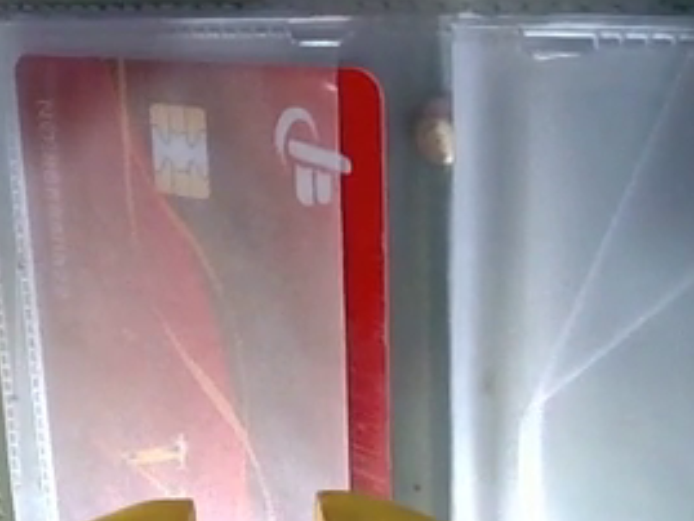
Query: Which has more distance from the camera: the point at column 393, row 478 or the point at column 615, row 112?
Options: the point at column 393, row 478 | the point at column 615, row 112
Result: the point at column 393, row 478
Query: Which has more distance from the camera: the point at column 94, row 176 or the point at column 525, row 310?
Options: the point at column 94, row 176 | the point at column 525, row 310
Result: the point at column 94, row 176
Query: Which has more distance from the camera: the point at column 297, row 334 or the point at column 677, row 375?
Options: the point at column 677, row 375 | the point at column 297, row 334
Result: the point at column 297, row 334
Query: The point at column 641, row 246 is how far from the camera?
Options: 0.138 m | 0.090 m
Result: 0.090 m
